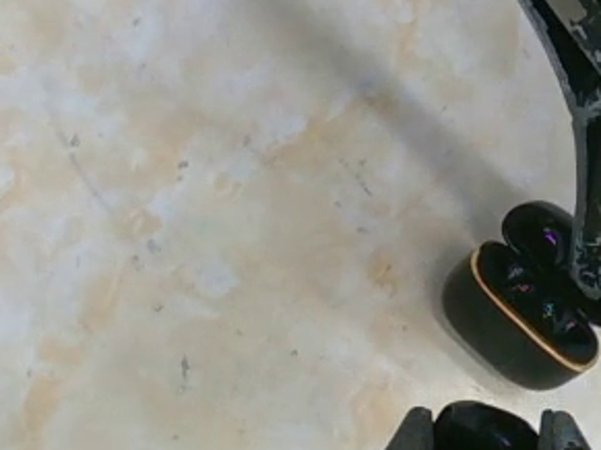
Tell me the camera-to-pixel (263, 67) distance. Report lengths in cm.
about 31.6 centimetres

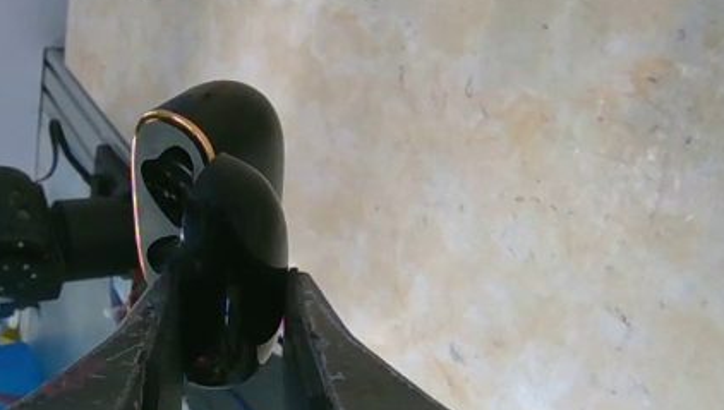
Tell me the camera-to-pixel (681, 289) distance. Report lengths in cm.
about 23.5 centimetres

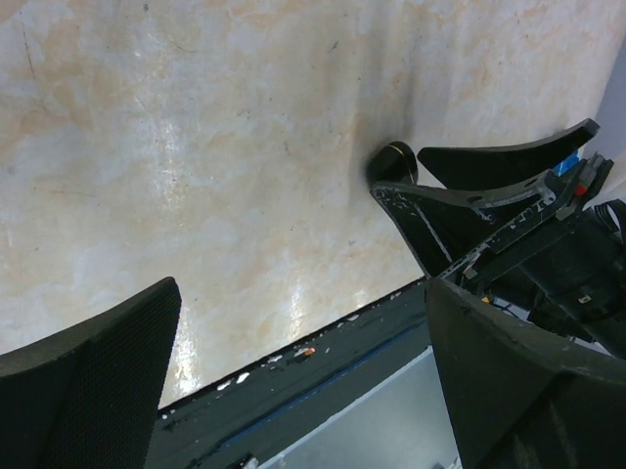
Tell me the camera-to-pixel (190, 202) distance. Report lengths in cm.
about 24.2 centimetres

